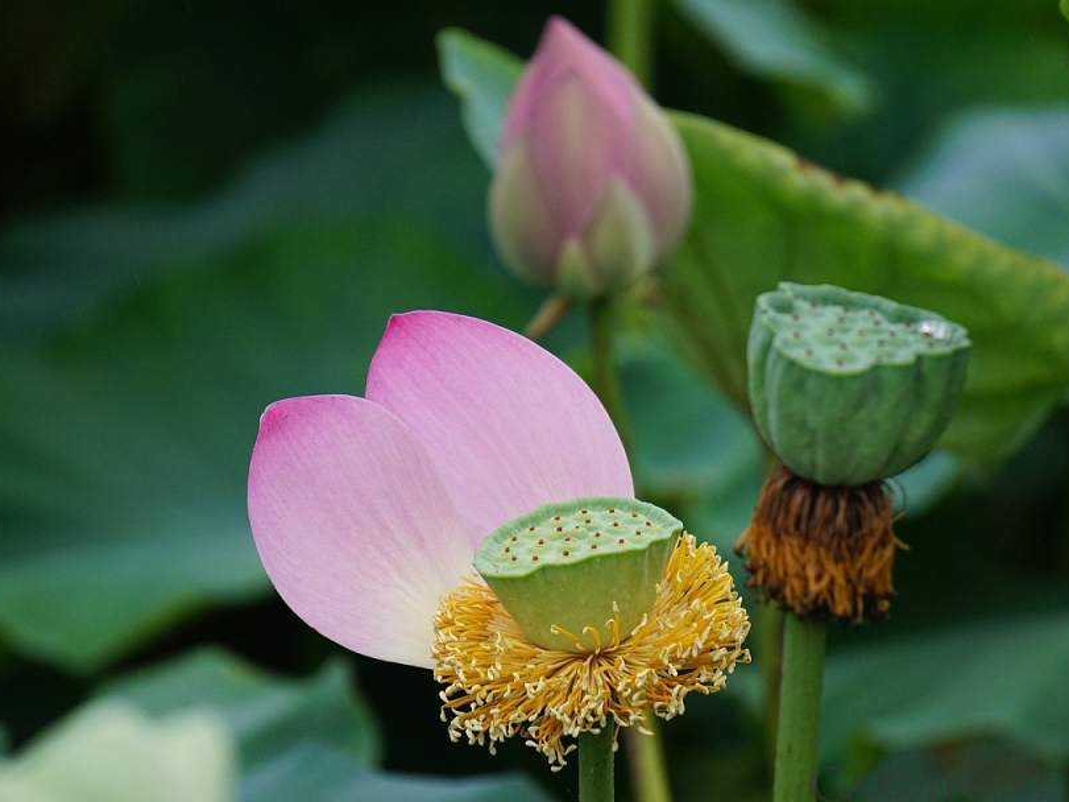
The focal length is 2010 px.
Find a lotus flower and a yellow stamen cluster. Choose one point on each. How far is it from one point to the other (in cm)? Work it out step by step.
Lotus flower: pixel (430, 517), depth ≈ 58.7 cm
Yellow stamen cluster: pixel (596, 676), depth ≈ 56.2 cm
Offset in the image plane ≈ 6.4 cm
Depth offset = 58.7 - 56.2 = 2.5 cm
Distance = sqrt(offset in the image plane^2 + depth offset^2) = sqrt(6.4^2 + 2.5^2) = 6.9 cm
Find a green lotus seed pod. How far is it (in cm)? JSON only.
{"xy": [850, 381], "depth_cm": 57.6}
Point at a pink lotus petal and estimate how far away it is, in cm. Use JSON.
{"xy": [355, 525], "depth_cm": 57.7}
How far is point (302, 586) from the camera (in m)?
0.57
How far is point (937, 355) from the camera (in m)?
0.58
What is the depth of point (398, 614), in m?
0.59
